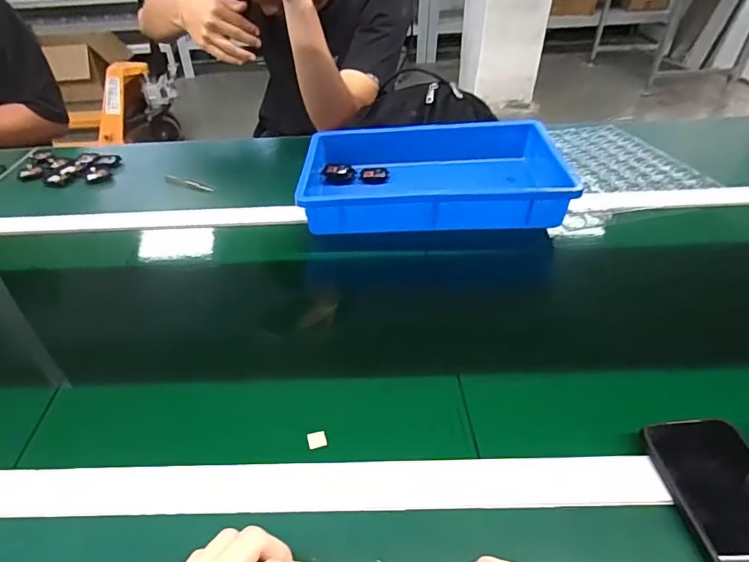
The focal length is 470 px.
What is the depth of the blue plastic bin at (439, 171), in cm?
72.9
